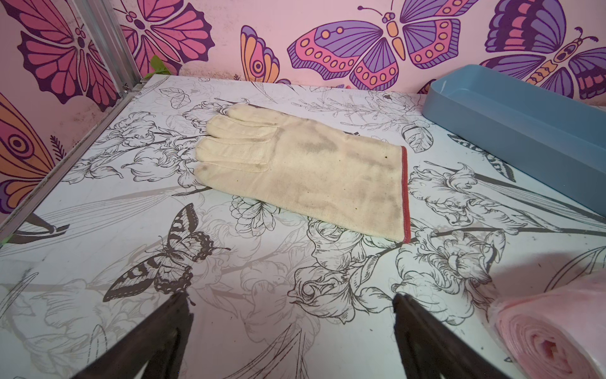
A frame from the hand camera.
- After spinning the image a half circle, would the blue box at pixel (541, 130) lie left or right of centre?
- left
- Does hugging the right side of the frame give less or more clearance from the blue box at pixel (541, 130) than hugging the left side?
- less
